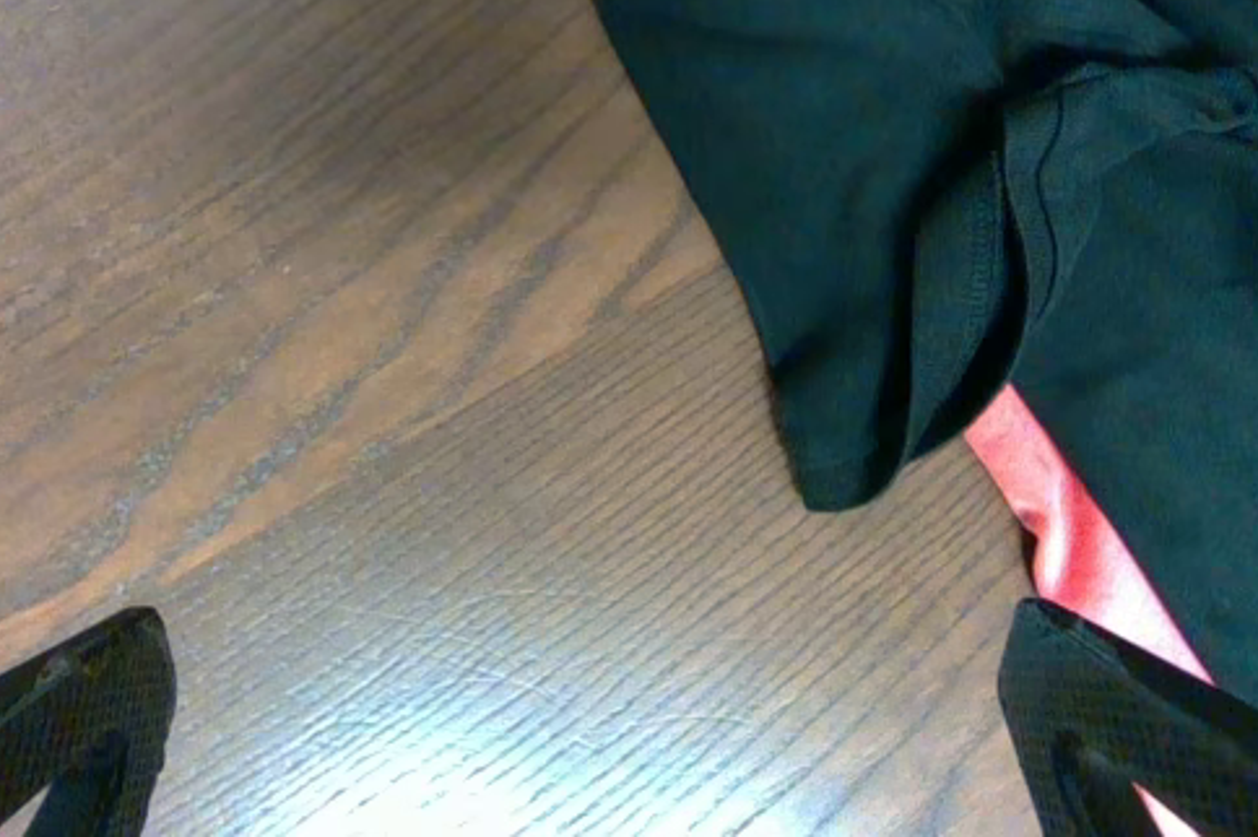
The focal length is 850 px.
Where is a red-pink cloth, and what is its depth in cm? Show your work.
Pixel: (1087, 575)
Endpoints: (1034, 584), (1113, 533)
Apparent span = √((1113 − 1034)² + (584 − 533)²) = 94 px
Real span ≈ 2.8 cm
Depth = focal length × real span ÷ apparent span = 850 × 2.8 ÷ 94 = 25.3 cm
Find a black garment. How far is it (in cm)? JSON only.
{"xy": [1035, 120], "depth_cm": 23.5}
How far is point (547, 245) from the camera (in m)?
0.249
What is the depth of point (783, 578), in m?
0.248
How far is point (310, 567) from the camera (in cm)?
23.5
